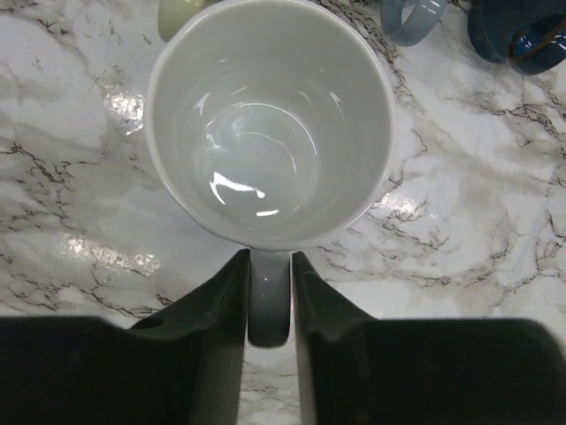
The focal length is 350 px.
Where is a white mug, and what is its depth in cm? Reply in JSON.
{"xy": [270, 105], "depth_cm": 14.7}
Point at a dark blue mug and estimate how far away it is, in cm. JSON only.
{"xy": [519, 33], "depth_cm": 18.8}
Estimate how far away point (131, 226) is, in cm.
19.7
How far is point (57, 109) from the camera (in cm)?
18.3
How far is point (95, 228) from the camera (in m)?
0.194
